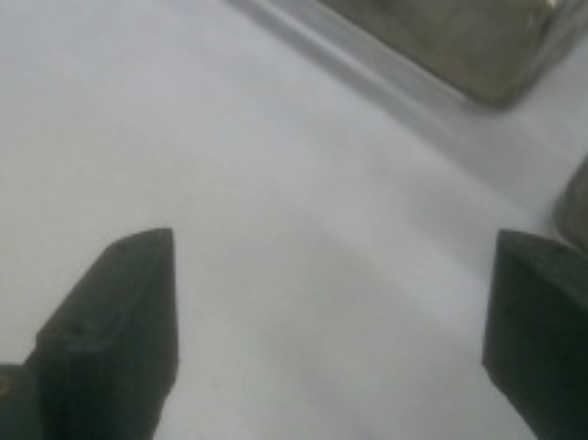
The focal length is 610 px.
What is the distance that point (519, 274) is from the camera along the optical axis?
8.8 centimetres

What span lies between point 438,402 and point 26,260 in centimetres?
13.0

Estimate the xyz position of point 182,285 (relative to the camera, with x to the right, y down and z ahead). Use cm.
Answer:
(-3.3, 2.0, 18.0)

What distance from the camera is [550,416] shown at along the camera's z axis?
82 mm

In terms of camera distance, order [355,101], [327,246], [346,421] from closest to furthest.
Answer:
1. [346,421]
2. [327,246]
3. [355,101]

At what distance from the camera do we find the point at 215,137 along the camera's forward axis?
0.666ft

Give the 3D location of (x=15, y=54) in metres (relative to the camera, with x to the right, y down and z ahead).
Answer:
(-0.106, -0.063, 0.227)

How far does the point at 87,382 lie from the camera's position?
0.066m

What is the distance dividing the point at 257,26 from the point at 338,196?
0.078 metres

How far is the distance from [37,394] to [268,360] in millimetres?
108

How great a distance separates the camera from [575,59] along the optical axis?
0.682 feet

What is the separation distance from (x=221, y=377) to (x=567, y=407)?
4.16 inches

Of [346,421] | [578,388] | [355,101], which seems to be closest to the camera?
[578,388]

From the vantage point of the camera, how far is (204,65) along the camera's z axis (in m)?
0.218

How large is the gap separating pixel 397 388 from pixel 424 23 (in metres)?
0.111

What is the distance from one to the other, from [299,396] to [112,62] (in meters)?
0.139

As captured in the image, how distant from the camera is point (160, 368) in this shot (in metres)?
0.085

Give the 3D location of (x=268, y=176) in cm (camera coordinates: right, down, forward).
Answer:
(-0.8, -1.4, 19.5)

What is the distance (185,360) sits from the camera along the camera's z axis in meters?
0.169

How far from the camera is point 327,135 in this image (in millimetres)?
201

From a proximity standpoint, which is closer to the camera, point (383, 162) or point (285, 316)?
point (285, 316)

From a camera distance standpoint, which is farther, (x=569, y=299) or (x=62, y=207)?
(x=62, y=207)

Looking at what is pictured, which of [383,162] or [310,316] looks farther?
[383,162]
